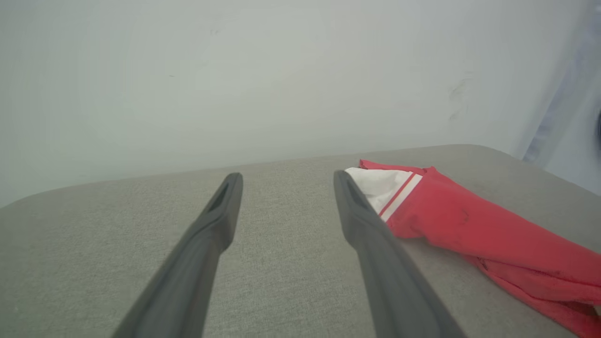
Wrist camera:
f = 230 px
**Question:** If you stretched a string from the point at <406, 123> straight to the point at <305, 129>, how long would it be?
A: 196 millimetres
B: 343 millimetres
C: 600 millimetres
**Answer:** B

**Question:** What is the depth value of the point at <168, 95>?
A: 271 millimetres
B: 70 millimetres
C: 533 millimetres
D: 137 millimetres
**Answer:** C

**Question:** Please identify which of the point at <89, 218> and the point at <452, 191> is nearest the camera.
A: the point at <89, 218>
B: the point at <452, 191>
**Answer:** B

**Question:** What's the camera-distance offset of the point at <508, 69> beyond the point at <333, 236>?
A: 466 millimetres
B: 1024 millimetres
**Answer:** A

**Question:** Not the pixel distance, the real one: how far is the point at <452, 191> from the point at <168, 95>?
A: 289 millimetres
B: 1193 millimetres
C: 142 millimetres
D: 587 millimetres
**Answer:** D

**Question:** What distance separates the point at <89, 218> from the point at <333, 236>?
A: 342 millimetres
B: 201 millimetres
**Answer:** A

**Question:** I want to know how far the point at <406, 123> is from the camera.
A: 387 millimetres
B: 741 millimetres
**Answer:** B

**Question:** From where this photo was taken, how far away is the point at <305, 129>?
A: 1092 millimetres
B: 240 millimetres
C: 398 millimetres
D: 659 millimetres
**Answer:** D

